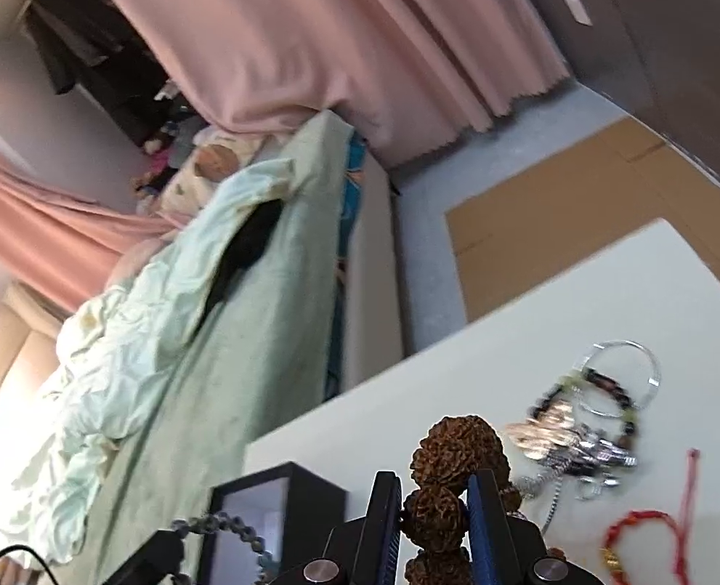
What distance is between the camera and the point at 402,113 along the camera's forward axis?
60.76 inches

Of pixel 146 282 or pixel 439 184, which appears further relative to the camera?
pixel 439 184

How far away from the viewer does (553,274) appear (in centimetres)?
91.8

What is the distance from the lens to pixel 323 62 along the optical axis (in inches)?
57.04

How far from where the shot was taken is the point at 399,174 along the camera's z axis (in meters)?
1.78

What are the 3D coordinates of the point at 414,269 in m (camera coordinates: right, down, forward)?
(0.158, -0.067, 1.308)

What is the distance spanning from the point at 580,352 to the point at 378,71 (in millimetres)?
1434

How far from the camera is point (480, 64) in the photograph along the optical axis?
138.8cm

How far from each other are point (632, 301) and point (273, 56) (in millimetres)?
1492

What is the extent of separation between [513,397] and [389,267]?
2.904 feet

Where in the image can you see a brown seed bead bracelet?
(435,515)

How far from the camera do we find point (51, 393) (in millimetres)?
1283

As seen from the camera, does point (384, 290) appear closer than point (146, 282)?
Yes

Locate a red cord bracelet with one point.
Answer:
(649, 533)

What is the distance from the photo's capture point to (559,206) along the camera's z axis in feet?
3.45

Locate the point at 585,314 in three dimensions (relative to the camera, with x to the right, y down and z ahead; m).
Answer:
(0.145, 0.011, 0.265)

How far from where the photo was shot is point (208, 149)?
1750 mm

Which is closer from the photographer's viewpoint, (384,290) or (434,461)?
(434,461)

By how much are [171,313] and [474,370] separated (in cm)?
67.4
